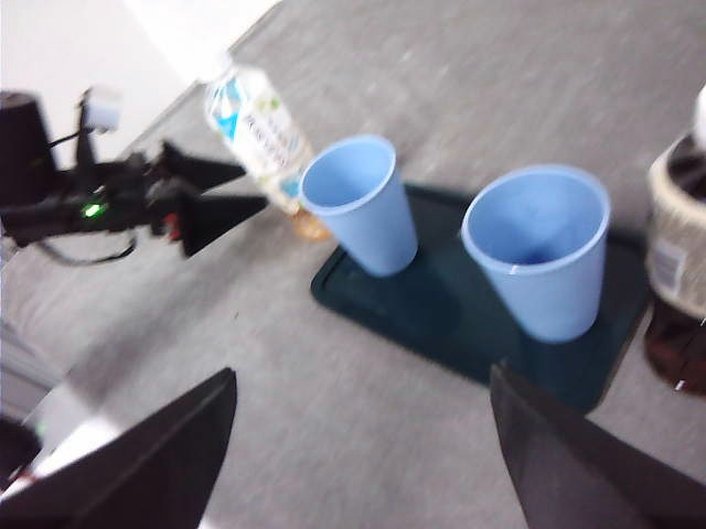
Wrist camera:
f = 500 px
Depth comparison of point (185, 462) and point (676, 367): the farther is point (676, 367).
The camera's distance to point (179, 449) comes out to 9.1 cm.
Point (306, 211) is at a depth of 49.6 cm.
In camera coordinates, point (71, 231) has a depth of 42.1 cm.
The distance between the lens and point (287, 510) is 36.9 cm.
From point (306, 211) to point (321, 293) it is 8.5 cm.
A string stretched from point (71, 231) to point (287, 510) would measure 28.7 cm.
